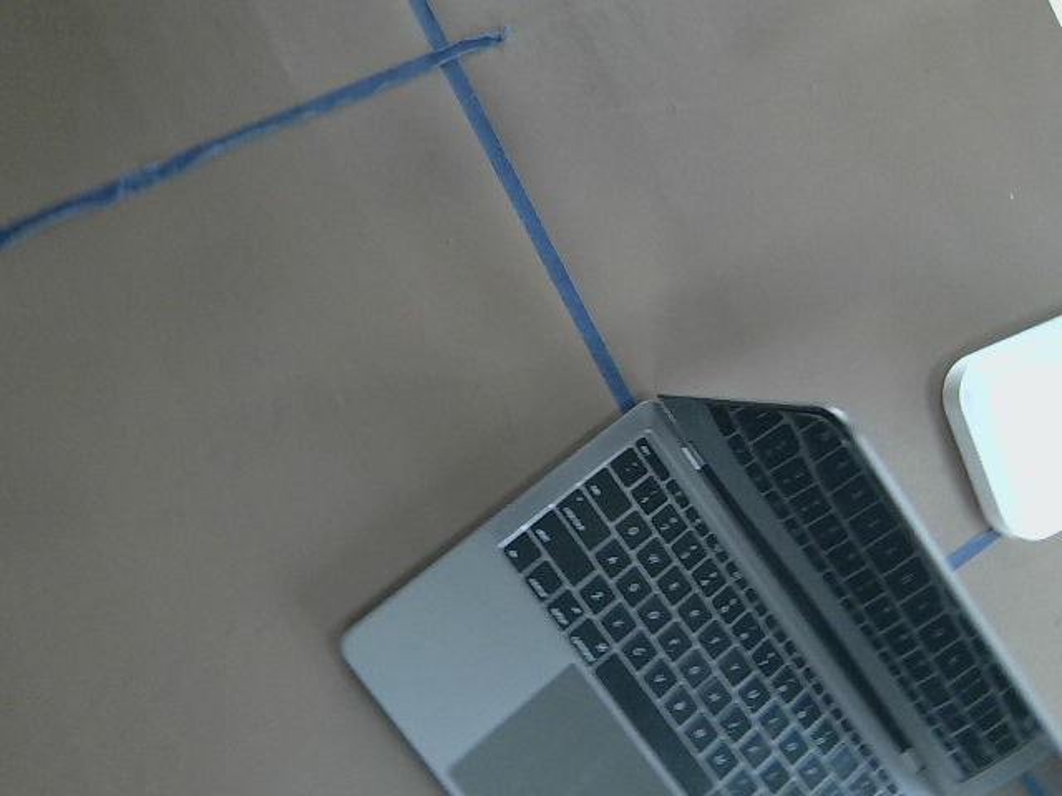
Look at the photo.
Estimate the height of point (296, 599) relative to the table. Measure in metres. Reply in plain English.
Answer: Relative to the table, the height of point (296, 599) is 0.000 meters.
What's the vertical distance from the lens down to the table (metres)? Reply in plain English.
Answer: The lens's height over the table is 0.408 meters.
